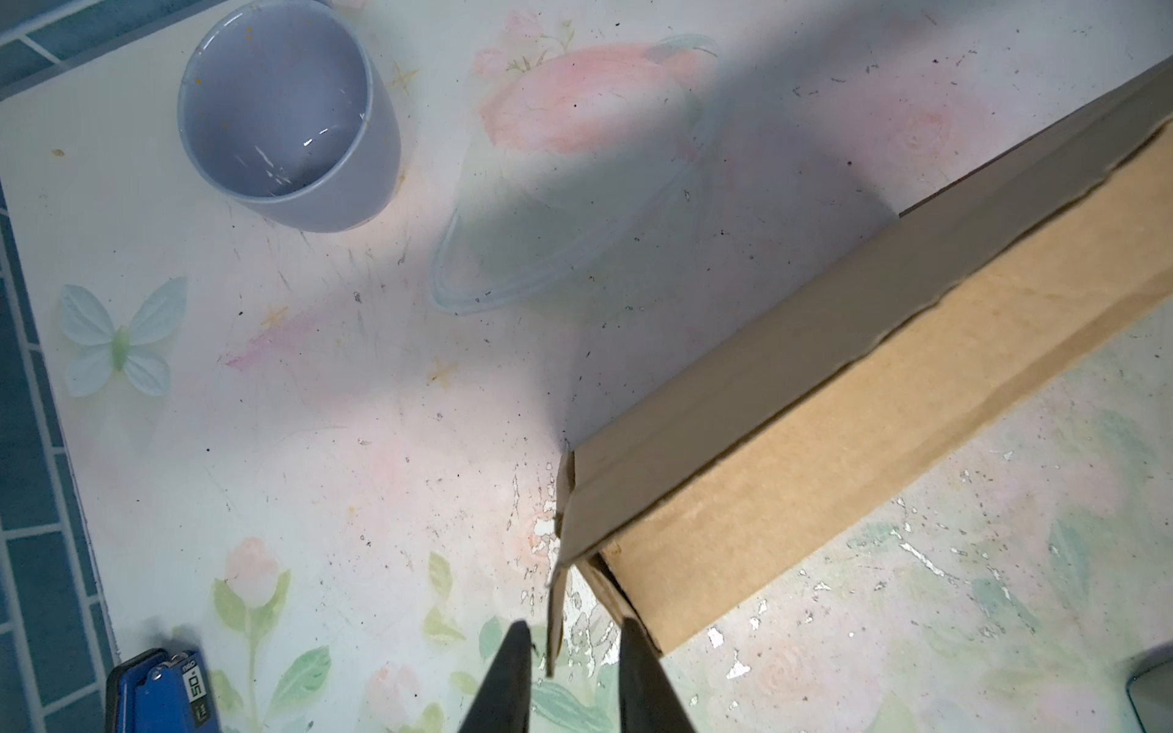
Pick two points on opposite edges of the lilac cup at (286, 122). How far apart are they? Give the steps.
Physical size ≈ 11.9 cm
Opposite edges: (196, 170), (378, 75)
Apparent size = √((378 − 196)² + (170 − 75)²) = 205 px
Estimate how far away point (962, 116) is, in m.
0.299
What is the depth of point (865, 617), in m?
0.276
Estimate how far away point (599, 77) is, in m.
0.311
